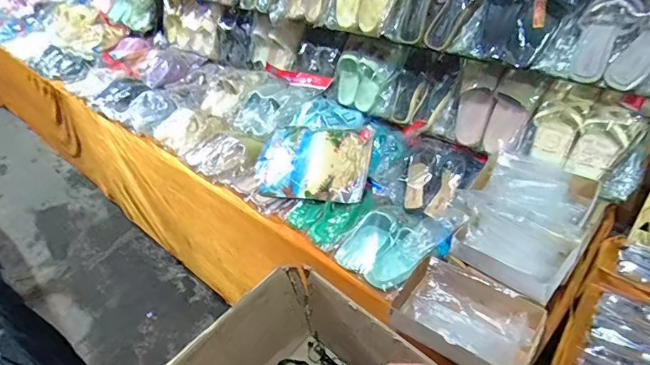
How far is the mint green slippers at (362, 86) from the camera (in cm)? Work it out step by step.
Edges: (364, 57), (364, 112)
True size ≈ 16.8 cm
Size in the image = 112 - 57 = 55 px
Focal length ≈ 410 px
Distance = focal length · true size / size in the image = 410 · 16.8 / 55 = 125.2 cm
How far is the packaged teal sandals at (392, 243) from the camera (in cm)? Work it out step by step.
Edges: (424, 214), (362, 277)
True size ≈ 20.0 cm
Size in the image = √((424 - 362)² + (277 - 214)²) = 88 px
Distance = focal length · true size / size in the image = 410 · 20.0 / 88 = 93.2 cm
